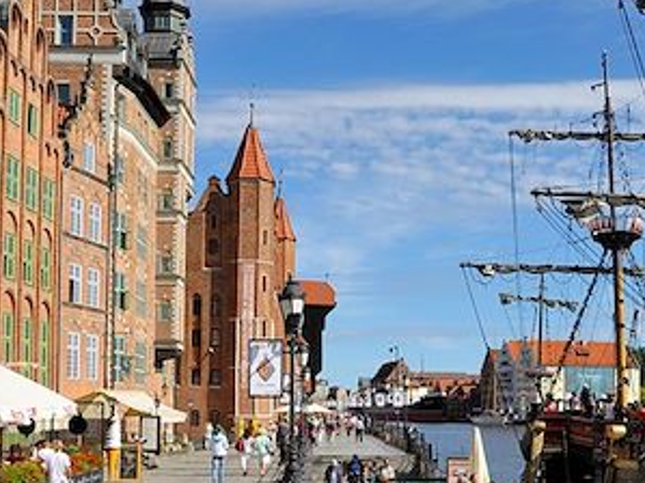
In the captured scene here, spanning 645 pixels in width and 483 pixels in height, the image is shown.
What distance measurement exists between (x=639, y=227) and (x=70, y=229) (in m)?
23.8

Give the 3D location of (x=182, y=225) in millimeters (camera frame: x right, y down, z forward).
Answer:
(-8647, -907, 71869)

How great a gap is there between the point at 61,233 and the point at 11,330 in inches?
278

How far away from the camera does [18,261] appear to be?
43061mm

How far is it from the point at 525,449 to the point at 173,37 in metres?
45.7

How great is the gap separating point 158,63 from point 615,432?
175 feet

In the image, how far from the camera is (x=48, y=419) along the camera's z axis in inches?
965

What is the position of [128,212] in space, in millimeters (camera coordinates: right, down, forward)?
(-9597, -1359, 57743)

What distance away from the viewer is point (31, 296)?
147ft

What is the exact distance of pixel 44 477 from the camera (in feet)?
86.2

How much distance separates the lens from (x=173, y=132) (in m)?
72.5

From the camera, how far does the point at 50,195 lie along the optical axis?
1872 inches

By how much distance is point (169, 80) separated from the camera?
73.9m

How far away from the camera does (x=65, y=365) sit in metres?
48.9

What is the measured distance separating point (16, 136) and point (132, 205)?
620 inches

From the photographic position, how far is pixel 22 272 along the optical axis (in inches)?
1720

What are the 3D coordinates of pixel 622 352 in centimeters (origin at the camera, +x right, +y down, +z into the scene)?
(1085, 402, 4080)
